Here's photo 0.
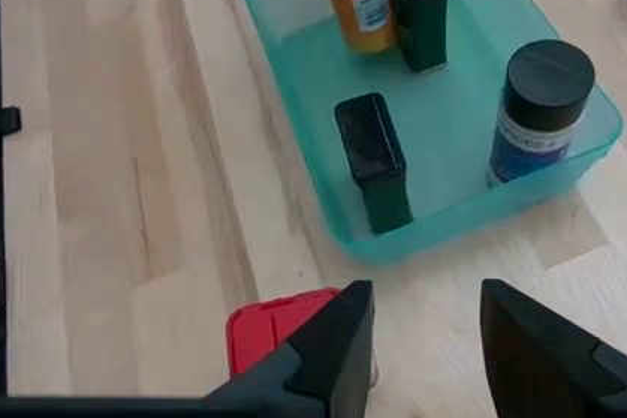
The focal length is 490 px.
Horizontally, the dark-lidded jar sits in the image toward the right.
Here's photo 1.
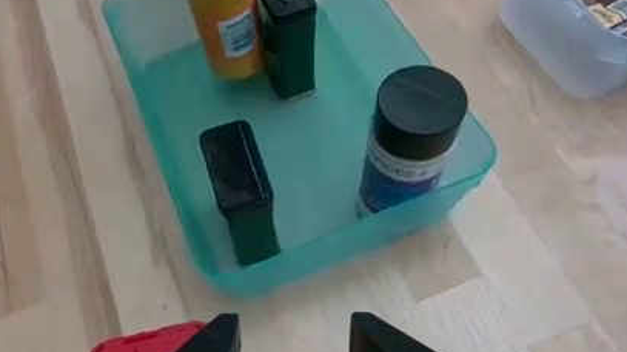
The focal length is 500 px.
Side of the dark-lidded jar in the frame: right.
